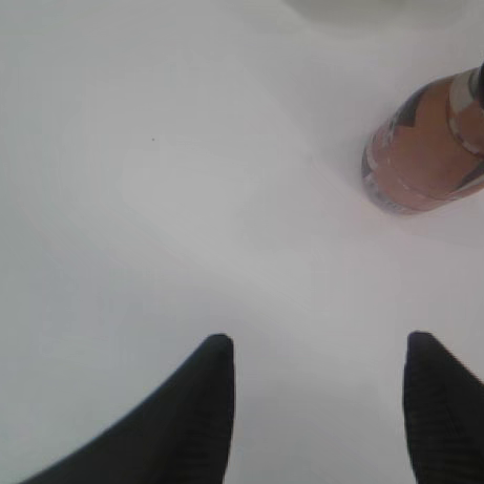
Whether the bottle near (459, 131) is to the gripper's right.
Yes.
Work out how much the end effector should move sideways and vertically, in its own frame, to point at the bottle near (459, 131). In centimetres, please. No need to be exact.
6 right, 4 up
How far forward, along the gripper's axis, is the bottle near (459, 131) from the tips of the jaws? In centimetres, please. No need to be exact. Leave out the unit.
11
